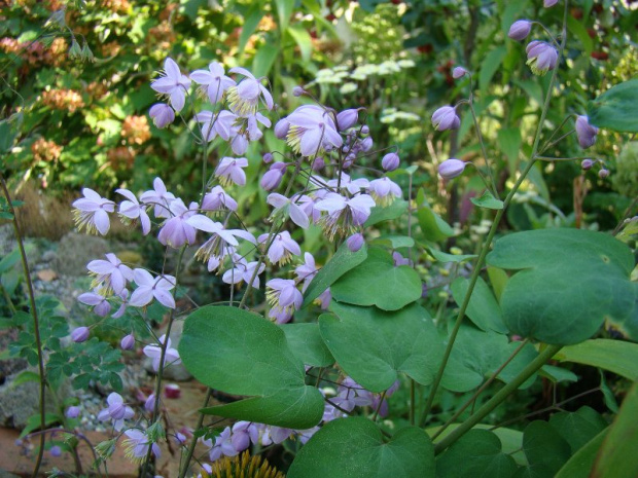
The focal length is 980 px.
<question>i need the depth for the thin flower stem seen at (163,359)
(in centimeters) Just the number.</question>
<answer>55.3</answer>
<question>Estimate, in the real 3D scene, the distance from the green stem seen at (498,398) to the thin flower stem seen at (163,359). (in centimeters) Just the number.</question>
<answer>18.8</answer>
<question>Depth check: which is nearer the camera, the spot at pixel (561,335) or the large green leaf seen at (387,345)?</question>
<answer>spot at pixel (561,335)</answer>
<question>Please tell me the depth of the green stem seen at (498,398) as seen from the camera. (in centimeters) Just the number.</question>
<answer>50.1</answer>
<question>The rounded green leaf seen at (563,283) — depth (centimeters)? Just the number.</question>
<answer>44.2</answer>
